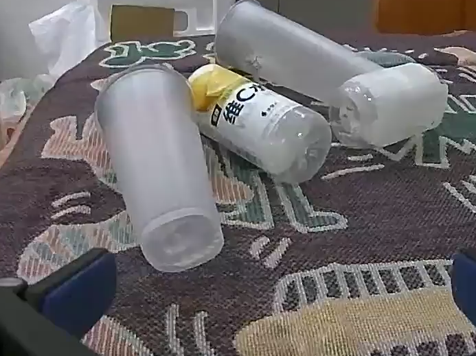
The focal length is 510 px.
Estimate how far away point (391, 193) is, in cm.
41.6
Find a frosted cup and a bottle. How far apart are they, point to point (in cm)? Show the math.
Frosted cup: pixel (144, 110), depth: about 36.5 cm
Bottle: pixel (285, 138), depth: about 39.7 cm
Offset across the image: about 10.5 cm
Depth offset = 39.7 - 36.5 = 3.2 cm
Distance = sqrt(offset across the image^2 + depth offset^2) = sqrt(10.5^2 + 3.2^2) = 11.0 cm
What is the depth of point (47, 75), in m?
1.851
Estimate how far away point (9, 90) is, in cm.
166.9
